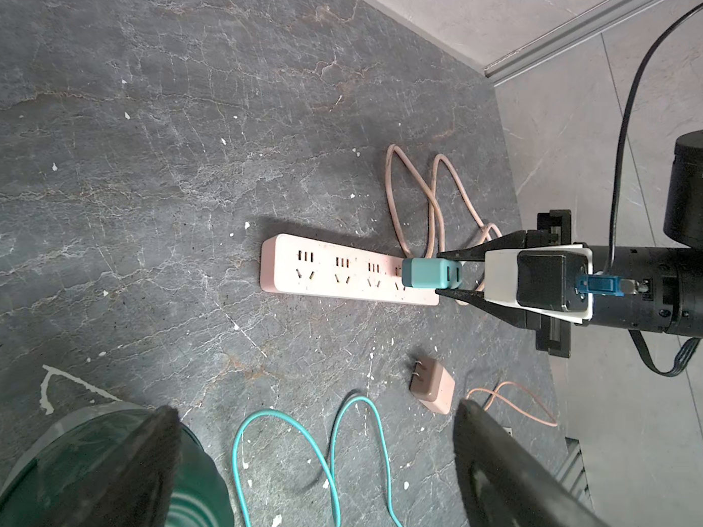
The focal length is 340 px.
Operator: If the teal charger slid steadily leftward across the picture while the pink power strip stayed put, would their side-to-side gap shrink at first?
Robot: Yes
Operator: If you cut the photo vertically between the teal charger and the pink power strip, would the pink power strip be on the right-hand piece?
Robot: No
